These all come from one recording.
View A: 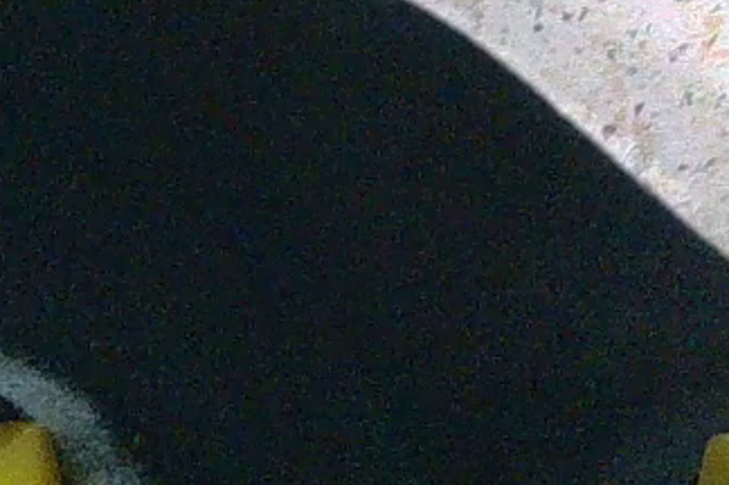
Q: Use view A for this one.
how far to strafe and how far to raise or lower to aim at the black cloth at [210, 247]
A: 2.4 centimetres left; 0.3 centimetres up
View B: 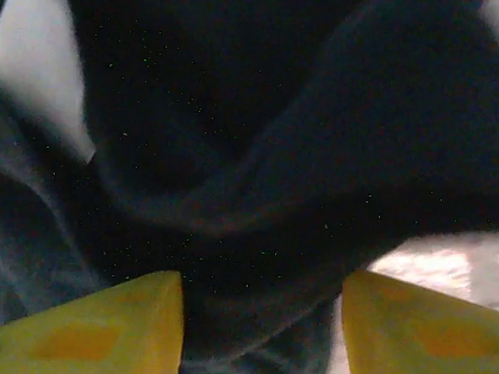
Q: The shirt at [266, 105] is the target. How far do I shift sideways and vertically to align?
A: 0.1 centimetres right; 2.4 centimetres up
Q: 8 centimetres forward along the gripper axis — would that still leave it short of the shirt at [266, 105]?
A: No
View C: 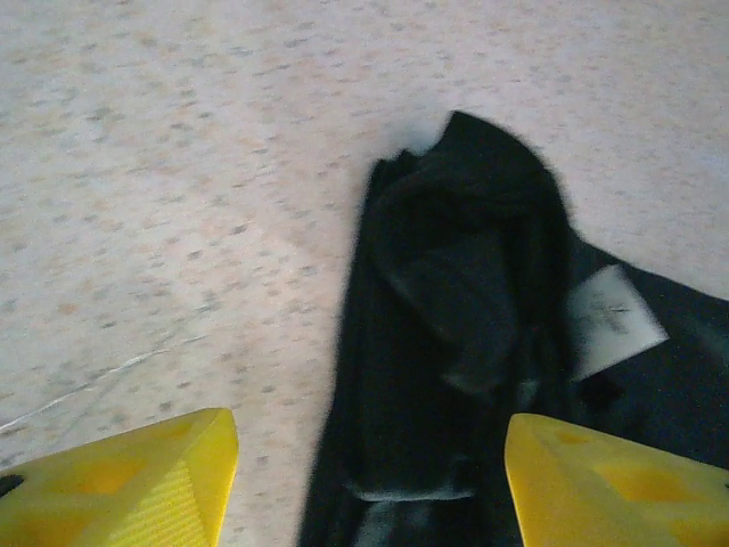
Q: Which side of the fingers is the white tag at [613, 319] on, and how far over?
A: 8.3 centimetres right
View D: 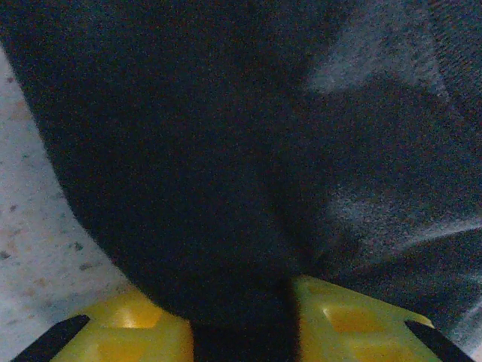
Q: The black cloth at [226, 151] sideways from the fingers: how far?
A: 0.5 centimetres left
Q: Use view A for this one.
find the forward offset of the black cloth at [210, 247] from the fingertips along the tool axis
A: 4.0 centimetres
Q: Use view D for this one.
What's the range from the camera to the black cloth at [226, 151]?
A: 7.5 centimetres
